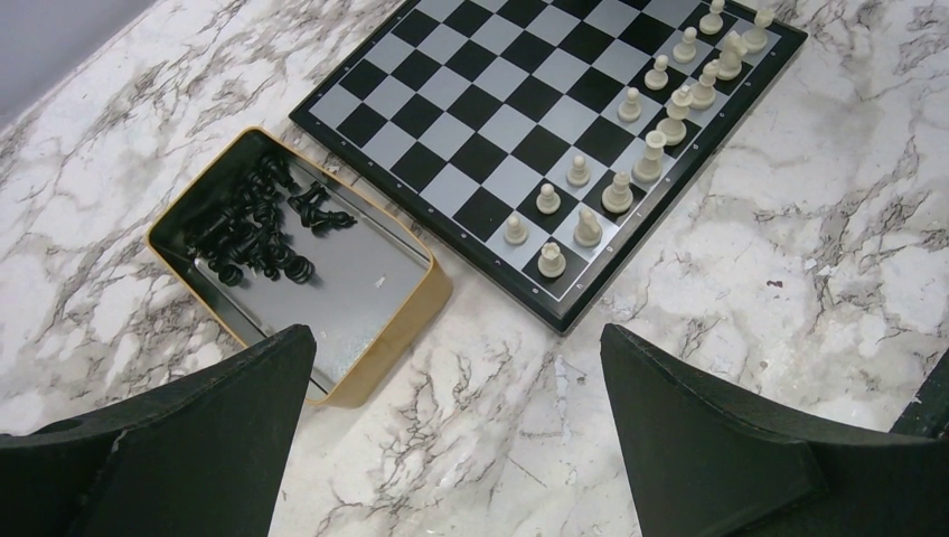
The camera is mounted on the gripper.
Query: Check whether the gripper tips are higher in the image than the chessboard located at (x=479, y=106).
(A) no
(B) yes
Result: (A) no
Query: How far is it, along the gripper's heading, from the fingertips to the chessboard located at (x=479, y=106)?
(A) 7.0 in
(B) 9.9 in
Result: (B) 9.9 in
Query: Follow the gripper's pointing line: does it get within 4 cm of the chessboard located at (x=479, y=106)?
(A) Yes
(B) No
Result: (B) No
